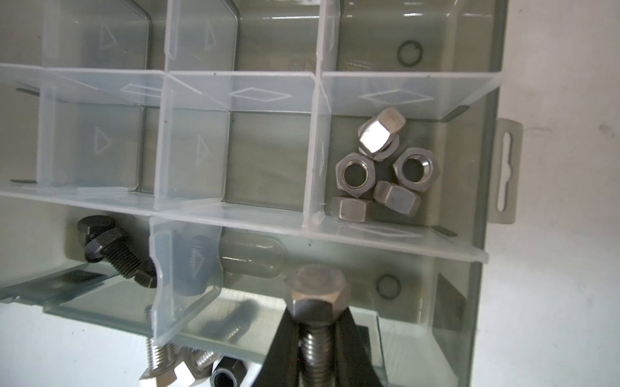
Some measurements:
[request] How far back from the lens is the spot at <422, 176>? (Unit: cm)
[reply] 13.0 centimeters
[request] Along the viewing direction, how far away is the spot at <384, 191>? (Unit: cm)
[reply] 12.0 centimeters
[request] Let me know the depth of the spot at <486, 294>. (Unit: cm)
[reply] 13.3 centimeters
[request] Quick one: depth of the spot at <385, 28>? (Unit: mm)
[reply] 138 millimeters
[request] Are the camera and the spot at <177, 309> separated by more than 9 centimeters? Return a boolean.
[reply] true
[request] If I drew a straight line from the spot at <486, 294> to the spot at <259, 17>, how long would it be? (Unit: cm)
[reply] 22.3 centimeters
